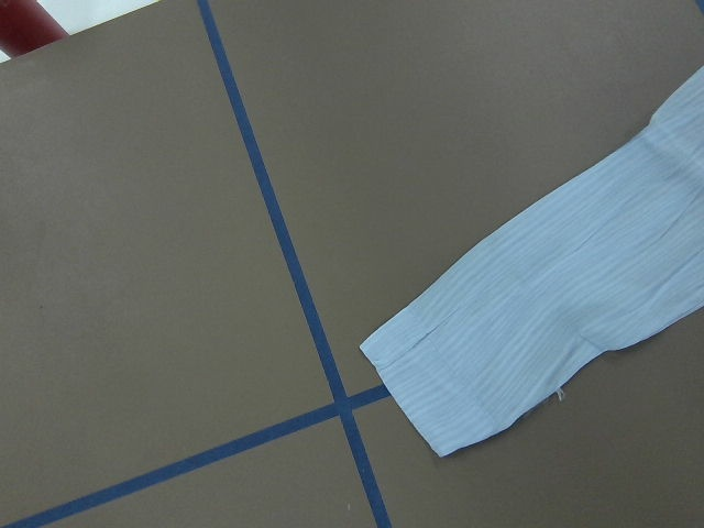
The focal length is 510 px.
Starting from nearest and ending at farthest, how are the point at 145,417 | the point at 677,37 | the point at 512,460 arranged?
1. the point at 512,460
2. the point at 145,417
3. the point at 677,37

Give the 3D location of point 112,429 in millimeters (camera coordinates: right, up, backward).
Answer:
(-185, -125, -394)

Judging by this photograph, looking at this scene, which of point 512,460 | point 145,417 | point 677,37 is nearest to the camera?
point 512,460

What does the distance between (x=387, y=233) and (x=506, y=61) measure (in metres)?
0.180

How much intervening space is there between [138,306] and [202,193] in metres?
0.106

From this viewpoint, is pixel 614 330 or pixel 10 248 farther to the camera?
pixel 10 248

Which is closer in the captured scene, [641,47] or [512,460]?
[512,460]

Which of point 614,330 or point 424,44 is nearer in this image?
point 614,330

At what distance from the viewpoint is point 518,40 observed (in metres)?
0.434

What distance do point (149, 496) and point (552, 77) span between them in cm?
46.0

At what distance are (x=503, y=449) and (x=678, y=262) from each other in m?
0.193

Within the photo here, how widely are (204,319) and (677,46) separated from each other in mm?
447

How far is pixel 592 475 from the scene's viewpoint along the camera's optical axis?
362 mm

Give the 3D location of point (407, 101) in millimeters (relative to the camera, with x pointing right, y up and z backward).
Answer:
(46, 139, -430)

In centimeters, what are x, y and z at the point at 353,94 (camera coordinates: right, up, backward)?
(0.1, 14.7, -43.5)

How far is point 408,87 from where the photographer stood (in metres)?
0.433

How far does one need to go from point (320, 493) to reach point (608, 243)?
28.6 cm

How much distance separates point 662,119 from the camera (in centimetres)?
40.8

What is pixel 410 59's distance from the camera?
438 millimetres

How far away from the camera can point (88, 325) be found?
413 millimetres

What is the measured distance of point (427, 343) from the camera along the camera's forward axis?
0.387 m

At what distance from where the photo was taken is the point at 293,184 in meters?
0.423

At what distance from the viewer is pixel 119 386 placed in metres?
0.401
